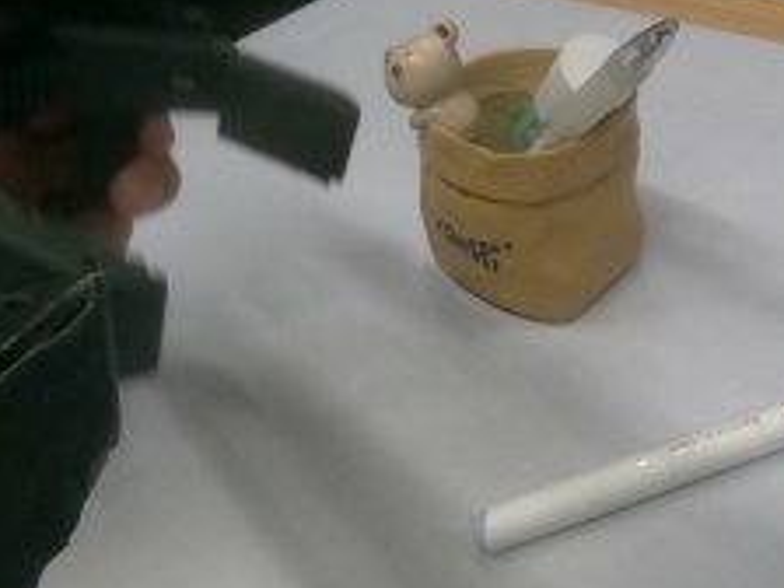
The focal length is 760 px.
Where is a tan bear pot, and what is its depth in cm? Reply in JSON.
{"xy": [537, 232], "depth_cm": 25.6}
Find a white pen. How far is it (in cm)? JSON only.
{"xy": [729, 446], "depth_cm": 21.8}
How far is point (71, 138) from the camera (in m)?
0.206
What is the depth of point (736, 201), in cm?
31.4
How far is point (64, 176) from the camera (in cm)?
20.7
